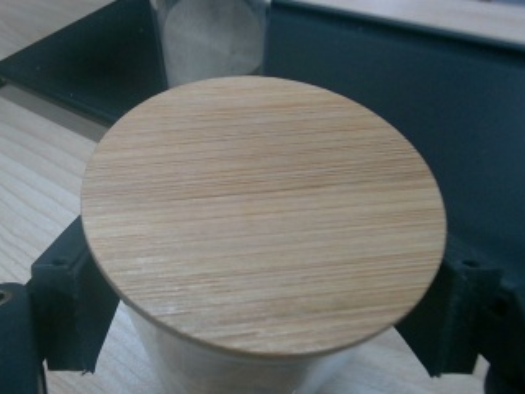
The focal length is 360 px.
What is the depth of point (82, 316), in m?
0.07
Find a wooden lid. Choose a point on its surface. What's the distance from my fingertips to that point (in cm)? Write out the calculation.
Where the fingertips would meet: pixel (241, 217), depth ~ 11.2 cm
Wooden lid: pixel (264, 217), depth ~ 6.5 cm
Ahead = object depth - fingertip depth = 6.5 - 11.2 = -4.7 cm
Right of the fingertips ~ 0.1 cm
Down from the fingertips ~ -0.3 cm
Straight-line distance = sqrt(ahead**2 + right**2 + down**2) = sqrt((-4.7)**2 + 0.1**2 + (-0.3)**2) = 4.7 cm
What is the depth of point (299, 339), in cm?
5.2
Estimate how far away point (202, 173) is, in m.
0.07
